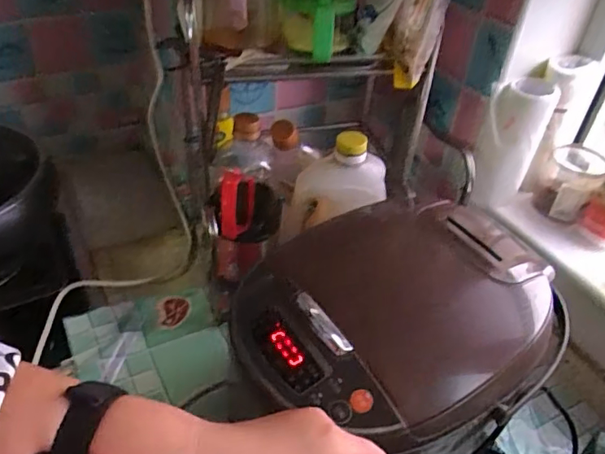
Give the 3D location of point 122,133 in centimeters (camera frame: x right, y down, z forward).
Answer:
(-38.9, -20.3, 114.5)

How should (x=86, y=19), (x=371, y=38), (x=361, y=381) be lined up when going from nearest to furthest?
1. (x=361, y=381)
2. (x=371, y=38)
3. (x=86, y=19)

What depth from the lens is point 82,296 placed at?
795 millimetres

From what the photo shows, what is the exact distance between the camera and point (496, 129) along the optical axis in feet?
2.47

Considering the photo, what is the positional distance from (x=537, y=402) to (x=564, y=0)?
0.53 meters

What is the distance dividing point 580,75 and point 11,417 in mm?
762

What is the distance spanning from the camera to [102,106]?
111.3 cm

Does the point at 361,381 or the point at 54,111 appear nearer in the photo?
the point at 361,381

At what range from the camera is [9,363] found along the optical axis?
0.32m

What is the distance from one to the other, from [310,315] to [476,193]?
0.42 m

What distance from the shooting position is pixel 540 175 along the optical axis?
0.81m

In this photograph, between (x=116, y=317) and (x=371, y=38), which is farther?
(x=116, y=317)

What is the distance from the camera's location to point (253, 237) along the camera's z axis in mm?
739

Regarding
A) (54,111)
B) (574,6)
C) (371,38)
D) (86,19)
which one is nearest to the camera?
(371,38)

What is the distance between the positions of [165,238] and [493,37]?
612 mm

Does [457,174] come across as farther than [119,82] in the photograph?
No

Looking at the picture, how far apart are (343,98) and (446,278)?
0.43 metres

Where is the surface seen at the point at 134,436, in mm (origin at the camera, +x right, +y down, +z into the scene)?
(-97, 120, 305)

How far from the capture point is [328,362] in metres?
0.47

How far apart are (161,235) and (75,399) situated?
64.6cm

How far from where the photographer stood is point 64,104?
1.09 m

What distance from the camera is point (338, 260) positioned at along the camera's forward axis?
2.052 feet

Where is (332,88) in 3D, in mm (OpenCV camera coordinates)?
(52, -237, 908)
